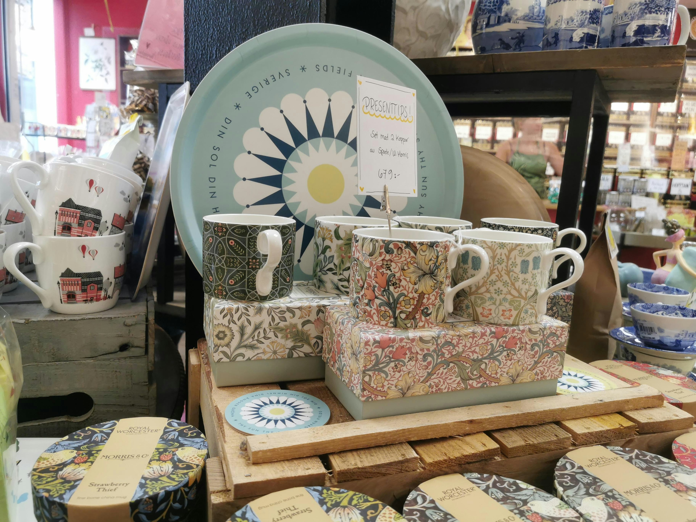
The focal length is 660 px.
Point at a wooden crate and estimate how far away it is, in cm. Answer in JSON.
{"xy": [86, 360], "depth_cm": 67.3}
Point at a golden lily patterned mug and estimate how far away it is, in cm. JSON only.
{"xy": [406, 275], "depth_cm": 54.7}
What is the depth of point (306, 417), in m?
0.563
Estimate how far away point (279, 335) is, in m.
0.610
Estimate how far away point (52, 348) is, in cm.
66.3
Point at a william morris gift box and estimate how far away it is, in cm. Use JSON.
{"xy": [438, 364], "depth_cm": 55.7}
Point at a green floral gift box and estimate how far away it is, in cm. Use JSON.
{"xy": [268, 337], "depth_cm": 60.7}
